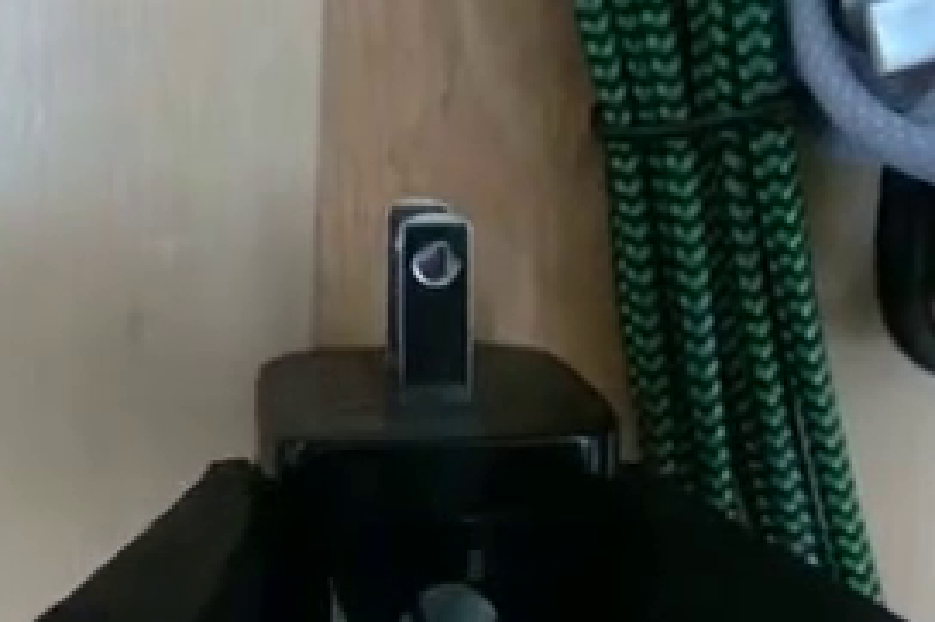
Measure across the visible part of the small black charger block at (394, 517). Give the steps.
Physical size: about 2.7 cm
Endpoints: (273, 517), (589, 517)
Size in the image = 589 - 273 = 316 px
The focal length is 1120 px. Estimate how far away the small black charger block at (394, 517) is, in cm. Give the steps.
Depth = focal length * physical size / size in the image = 1120 * 2.7 / 316 = 9.6 cm
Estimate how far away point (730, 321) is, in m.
0.113
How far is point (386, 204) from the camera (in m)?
0.119
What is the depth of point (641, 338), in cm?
11.7
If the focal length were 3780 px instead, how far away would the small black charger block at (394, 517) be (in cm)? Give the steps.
Depth = focal length * physical size / size in the image = 3780 * 2.7 / 316 = 32.3 cm
